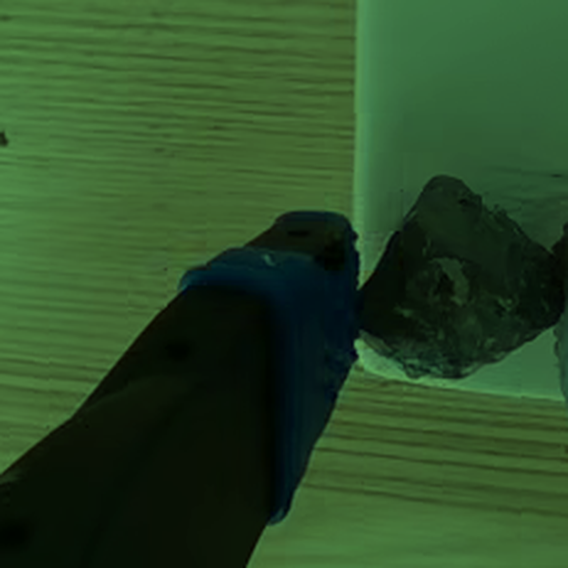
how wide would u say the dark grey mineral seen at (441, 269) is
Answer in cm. 2.3 centimetres.
